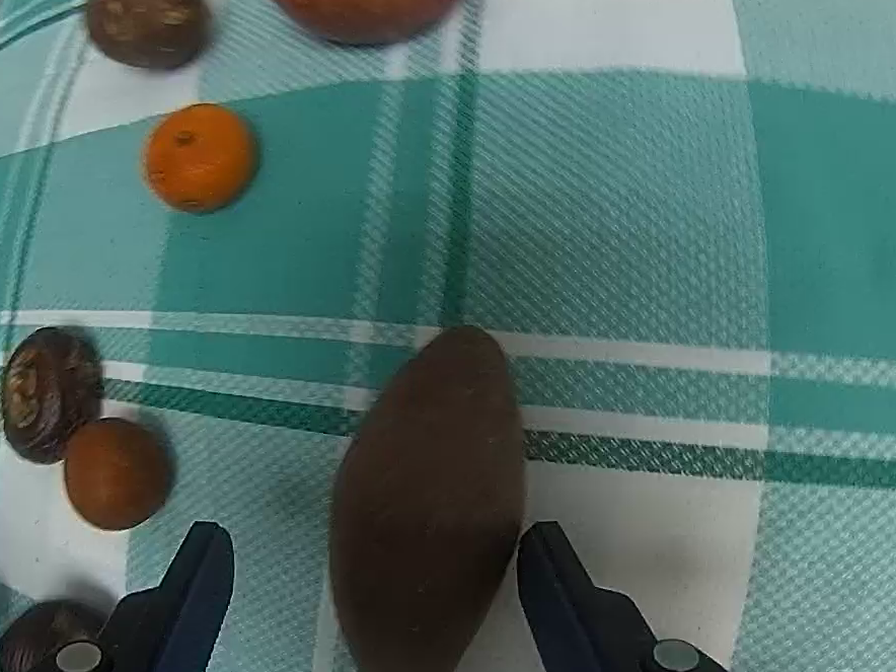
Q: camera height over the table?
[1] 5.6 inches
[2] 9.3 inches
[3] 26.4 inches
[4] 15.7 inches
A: 1
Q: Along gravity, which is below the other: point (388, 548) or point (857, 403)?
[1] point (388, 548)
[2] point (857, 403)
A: 2
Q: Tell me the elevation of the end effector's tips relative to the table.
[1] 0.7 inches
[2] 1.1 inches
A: 1
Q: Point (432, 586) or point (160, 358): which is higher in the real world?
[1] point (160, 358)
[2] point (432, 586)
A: 2
